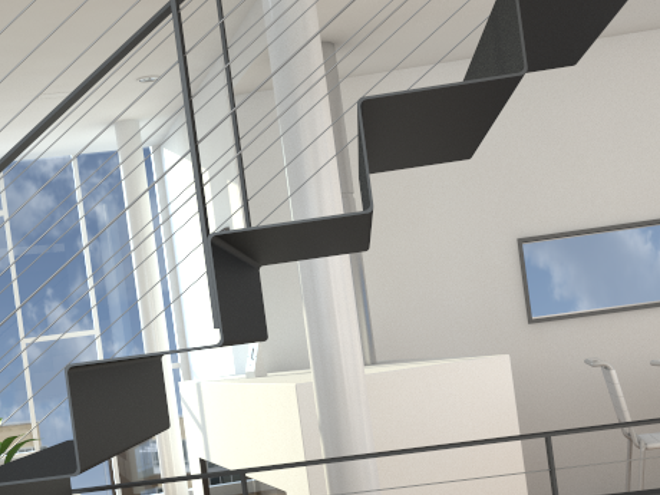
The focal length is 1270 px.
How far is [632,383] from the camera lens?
6.10m

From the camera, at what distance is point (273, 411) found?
14.9ft

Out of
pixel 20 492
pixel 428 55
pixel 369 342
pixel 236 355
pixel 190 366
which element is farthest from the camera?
pixel 190 366

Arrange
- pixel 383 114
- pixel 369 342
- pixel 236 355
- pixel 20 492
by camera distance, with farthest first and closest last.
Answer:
pixel 236 355 > pixel 369 342 > pixel 20 492 > pixel 383 114

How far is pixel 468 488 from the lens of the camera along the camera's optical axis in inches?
168

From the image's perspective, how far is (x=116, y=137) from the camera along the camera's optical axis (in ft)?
24.8

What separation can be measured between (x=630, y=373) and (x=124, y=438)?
13.9 ft

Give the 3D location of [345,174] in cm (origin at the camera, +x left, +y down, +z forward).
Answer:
(-6, -30, 537)

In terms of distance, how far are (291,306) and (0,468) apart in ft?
13.1

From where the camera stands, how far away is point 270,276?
618 cm

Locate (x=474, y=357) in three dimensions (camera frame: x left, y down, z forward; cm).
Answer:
(-49, 38, 444)

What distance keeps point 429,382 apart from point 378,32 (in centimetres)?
174

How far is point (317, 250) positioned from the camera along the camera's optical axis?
8.42 ft

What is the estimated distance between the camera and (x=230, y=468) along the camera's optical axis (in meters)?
5.54

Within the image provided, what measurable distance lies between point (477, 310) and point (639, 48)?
4.69 feet

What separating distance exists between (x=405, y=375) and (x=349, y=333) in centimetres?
81

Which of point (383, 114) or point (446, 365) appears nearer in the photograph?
point (383, 114)

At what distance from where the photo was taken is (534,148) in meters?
6.18

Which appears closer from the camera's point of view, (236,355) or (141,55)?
(141,55)

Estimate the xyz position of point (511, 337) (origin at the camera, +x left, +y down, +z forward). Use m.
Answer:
(-0.86, 0.43, 6.12)

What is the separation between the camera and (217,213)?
6.82 m

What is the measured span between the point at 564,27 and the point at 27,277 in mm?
6387

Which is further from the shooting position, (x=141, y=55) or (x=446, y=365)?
(x=141, y=55)
